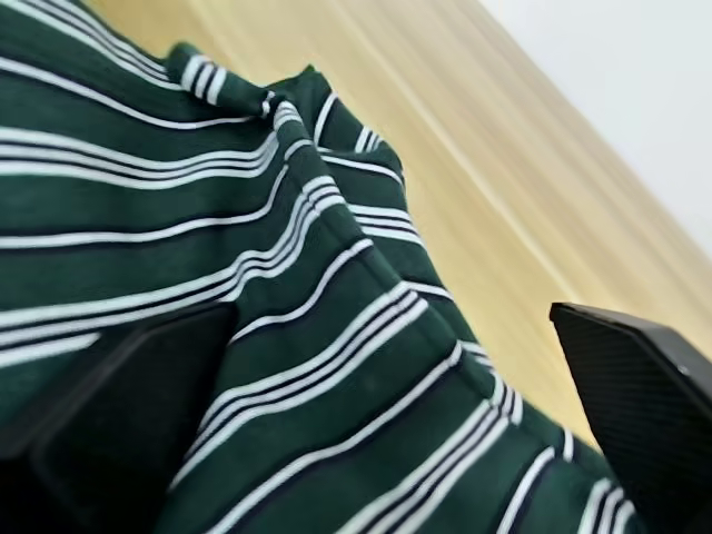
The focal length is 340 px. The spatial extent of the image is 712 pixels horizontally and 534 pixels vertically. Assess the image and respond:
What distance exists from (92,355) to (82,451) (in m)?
0.016

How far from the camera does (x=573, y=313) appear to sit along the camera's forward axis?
82 mm

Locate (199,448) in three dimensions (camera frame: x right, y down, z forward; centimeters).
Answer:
(-3.7, 3.9, 8.0)

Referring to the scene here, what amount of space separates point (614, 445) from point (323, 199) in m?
0.098

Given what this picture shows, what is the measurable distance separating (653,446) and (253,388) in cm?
8.6

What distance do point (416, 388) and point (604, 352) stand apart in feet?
0.151

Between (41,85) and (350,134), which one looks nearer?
(41,85)

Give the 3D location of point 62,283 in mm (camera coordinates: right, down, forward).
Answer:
(-77, -1, 88)

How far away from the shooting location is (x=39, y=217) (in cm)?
8.9

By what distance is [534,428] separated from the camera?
0.371 feet

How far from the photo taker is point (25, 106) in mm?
94

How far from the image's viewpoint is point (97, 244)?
0.096 m

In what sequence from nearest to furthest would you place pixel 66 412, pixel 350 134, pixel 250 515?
pixel 66 412 → pixel 250 515 → pixel 350 134

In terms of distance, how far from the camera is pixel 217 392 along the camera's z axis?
0.284ft

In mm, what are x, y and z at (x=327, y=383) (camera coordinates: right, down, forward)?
(-8, 27, 94)

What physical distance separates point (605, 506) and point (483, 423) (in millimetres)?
41

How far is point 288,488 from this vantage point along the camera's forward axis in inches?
3.23

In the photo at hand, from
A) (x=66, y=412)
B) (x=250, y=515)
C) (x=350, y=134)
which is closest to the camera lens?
(x=66, y=412)

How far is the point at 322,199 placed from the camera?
0.111 m

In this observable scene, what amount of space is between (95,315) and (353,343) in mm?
69

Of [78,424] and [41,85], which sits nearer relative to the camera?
[78,424]

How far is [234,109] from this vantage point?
14.0 cm

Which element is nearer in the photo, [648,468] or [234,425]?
[648,468]
